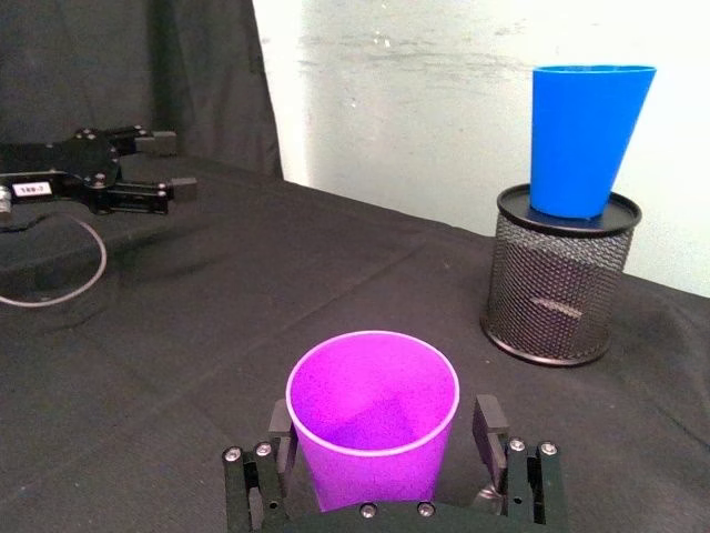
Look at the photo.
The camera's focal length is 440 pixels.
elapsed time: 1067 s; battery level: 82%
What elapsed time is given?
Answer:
The elapsed time given is 1067 s.
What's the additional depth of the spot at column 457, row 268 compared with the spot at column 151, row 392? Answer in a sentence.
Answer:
Along the optical axis, the spot at column 457, row 268 is offset behind the spot at column 151, row 392 by 13.7 centimeters.
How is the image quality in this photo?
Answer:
The picture is reasonably clear, though a bit grainy, with very saturated colours on the cups.
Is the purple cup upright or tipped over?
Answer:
Upright
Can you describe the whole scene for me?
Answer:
A gripper in the foreground is positioned around a bright purple cup on a surface covered in black cloth. To the right, a blue cup rests on a black mesh container in front of a pale wall. Another black robot gripper reaches in from the left, with a dark curtain behind it.
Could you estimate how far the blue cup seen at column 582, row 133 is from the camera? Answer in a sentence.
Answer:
Measured from the camera, the blue cup seen at column 582, row 133 is 23.5 centimeters away.
